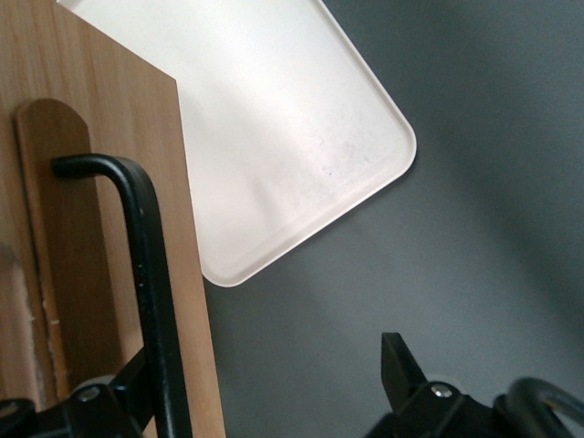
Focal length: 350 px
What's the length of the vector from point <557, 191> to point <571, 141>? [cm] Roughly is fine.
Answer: It's about 5 centimetres.
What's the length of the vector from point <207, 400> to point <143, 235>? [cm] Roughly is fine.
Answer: It's about 13 centimetres.
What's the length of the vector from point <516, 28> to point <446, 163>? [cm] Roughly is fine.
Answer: It's about 13 centimetres.
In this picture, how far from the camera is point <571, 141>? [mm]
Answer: About 319 millimetres.
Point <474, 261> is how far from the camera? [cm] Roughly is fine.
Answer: Approximately 35 centimetres.
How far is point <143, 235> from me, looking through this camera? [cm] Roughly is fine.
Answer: Depth: 11 centimetres.
